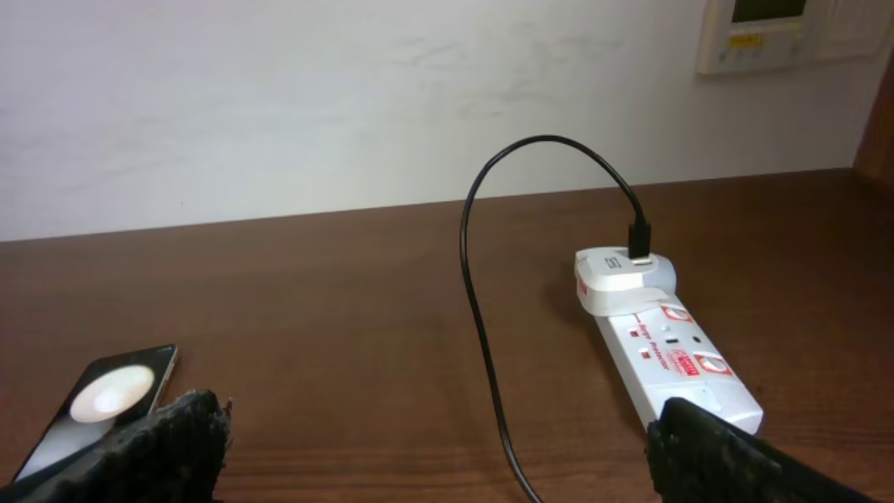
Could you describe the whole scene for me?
A dark brown wooden surface sits against a pale wall, with a white power strip on the right and a black cable looping up from the plug at its far end. On the left is a flat dark object with a shiny surface reflecting a round light. Two dark gripper fingers poke in at the bottom, and part of a white panel shows on the wall at the upper right.
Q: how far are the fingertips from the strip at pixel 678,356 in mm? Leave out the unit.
258
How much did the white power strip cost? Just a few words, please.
Can't tell from the photo.
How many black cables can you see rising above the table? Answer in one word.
One
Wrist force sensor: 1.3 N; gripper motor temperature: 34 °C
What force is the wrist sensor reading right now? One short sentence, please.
The wrist force sensor reads 1.3 N.
